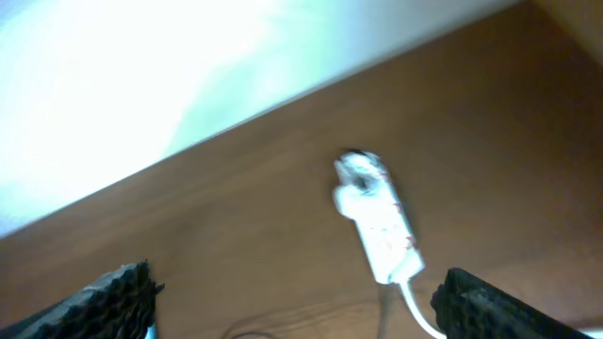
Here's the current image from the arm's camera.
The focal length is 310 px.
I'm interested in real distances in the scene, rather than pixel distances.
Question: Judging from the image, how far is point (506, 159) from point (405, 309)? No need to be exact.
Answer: Roughly 0.27 m.

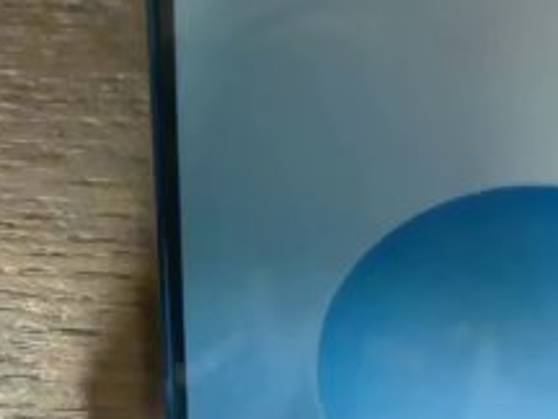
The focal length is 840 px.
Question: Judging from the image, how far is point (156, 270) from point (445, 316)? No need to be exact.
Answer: Roughly 0.03 m.

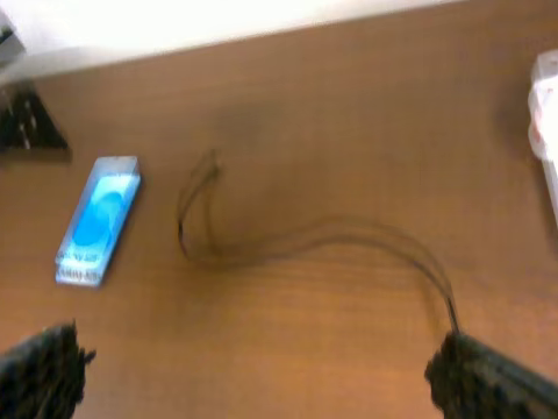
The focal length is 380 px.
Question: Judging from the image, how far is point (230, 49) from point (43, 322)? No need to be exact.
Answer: Roughly 0.46 m.

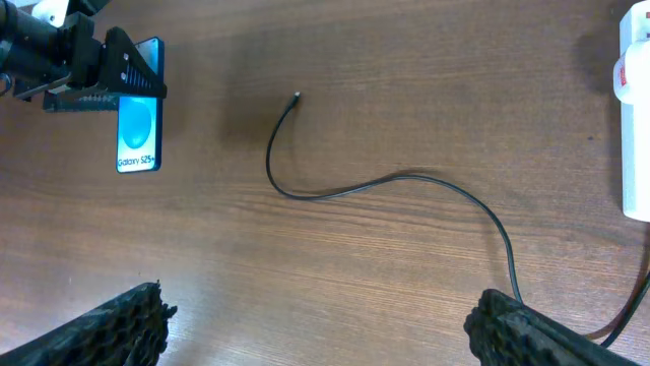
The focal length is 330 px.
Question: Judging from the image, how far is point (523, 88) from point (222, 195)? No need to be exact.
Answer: Roughly 0.39 m.

